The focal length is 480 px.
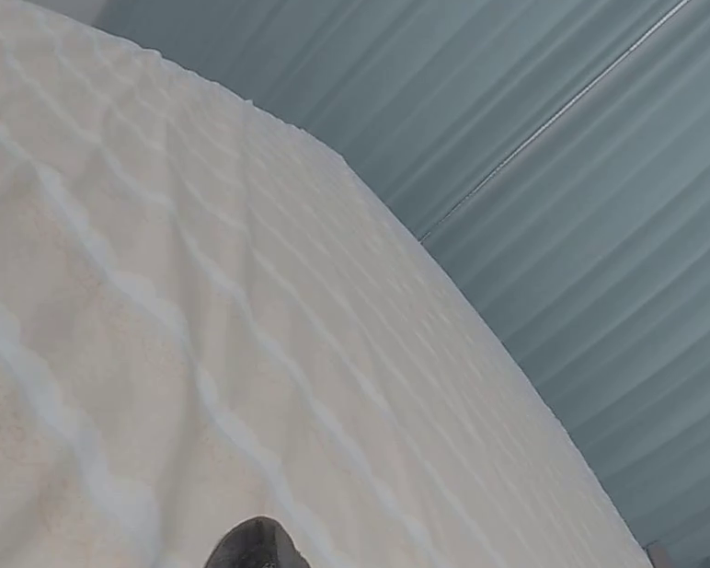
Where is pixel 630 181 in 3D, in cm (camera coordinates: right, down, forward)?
(81.5, -33.3, 141.2)

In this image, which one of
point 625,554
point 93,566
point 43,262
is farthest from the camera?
point 625,554

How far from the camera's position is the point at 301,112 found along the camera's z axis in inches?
65.89

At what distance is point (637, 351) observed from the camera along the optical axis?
1439 mm

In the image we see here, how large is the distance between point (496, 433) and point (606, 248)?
3.612ft

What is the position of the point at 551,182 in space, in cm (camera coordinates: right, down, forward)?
(58.8, -31.8, 147.5)

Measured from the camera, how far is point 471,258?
1558 mm

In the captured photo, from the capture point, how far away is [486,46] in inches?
58.47

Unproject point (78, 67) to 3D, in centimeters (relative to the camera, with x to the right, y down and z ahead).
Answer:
(-24.6, -22.4, 41.0)

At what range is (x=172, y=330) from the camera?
0.681 feet

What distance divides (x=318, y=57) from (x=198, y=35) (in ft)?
1.710

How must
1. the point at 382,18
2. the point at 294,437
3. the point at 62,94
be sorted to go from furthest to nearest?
1. the point at 382,18
2. the point at 62,94
3. the point at 294,437

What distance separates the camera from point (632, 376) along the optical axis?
1448 millimetres

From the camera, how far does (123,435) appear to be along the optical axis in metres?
0.146

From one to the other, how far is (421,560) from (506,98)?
149.6cm

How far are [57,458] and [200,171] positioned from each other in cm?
33.2

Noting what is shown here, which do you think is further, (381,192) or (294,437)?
(381,192)

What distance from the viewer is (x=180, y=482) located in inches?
5.95

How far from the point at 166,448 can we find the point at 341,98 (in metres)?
1.621

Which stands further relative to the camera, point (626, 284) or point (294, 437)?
point (626, 284)

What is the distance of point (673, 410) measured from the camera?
141.7cm

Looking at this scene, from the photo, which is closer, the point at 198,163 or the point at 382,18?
the point at 198,163

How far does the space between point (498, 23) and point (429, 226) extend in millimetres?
666
